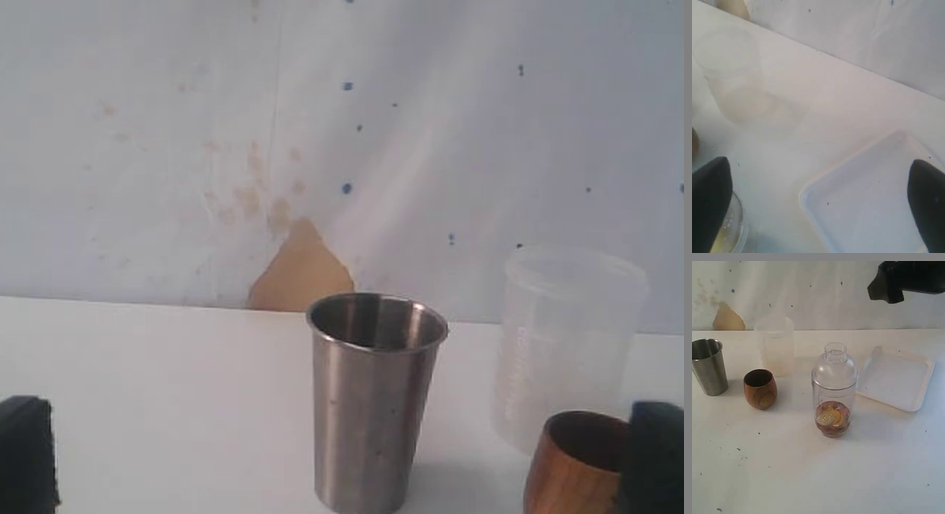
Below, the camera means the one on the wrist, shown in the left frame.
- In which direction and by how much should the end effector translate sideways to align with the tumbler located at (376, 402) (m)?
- Right 0.026 m
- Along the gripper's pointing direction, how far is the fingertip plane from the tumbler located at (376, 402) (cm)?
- 25.4 cm
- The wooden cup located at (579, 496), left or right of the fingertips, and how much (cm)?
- Right 13.4 cm
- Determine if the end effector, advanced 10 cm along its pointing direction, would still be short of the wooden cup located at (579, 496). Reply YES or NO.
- YES
